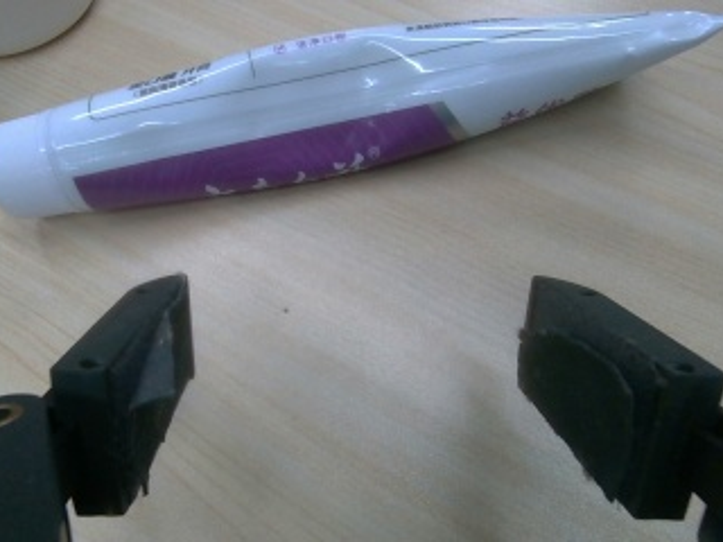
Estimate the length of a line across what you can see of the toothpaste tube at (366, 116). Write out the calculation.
Physical size: about 3.6 cm
Edge pixels: (348, 32), (376, 163)
Size in pixels = sqrt((376 - 348)^2 + (163 - 32)^2) = 134 px
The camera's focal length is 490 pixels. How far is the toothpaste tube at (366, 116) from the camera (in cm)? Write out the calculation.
Distance = focal length * physical size / size in pixels = 490 * 3.6 / 134 = 13.2 cm
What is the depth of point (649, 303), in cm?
13.3
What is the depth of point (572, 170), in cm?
15.2
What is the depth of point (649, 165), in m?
0.153
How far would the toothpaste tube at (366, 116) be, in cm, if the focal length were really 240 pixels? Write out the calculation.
Distance = focal length * physical size / size in pixels = 240 * 3.6 / 134 = 6.4 cm
